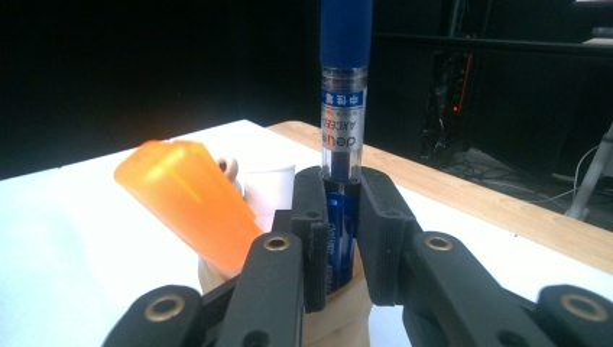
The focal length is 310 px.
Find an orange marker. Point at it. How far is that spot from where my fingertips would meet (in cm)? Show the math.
Where the fingertips would meet: pixel (332, 197), depth ≈ 11.2 cm
Orange marker: pixel (171, 177), depth ≈ 7.2 cm
Forward = object depth − fingertip depth = 7.2 − 11.2 = -4.0 cm
Right of the fingertips ≈ -4.0 cm
Down from the fingertips ≈ -0.8 cm
Straight-line distance = √(forward² + right² + down²) = √((-4.0)² + (-4.0)² + (-0.8)²) = 5.7 cm
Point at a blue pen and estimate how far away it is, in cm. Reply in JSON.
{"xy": [346, 13], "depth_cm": 6.7}
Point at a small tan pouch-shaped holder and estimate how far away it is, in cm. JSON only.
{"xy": [334, 327], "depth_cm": 11.0}
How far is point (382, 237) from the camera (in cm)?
7.2
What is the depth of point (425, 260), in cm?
6.2
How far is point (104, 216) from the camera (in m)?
0.28
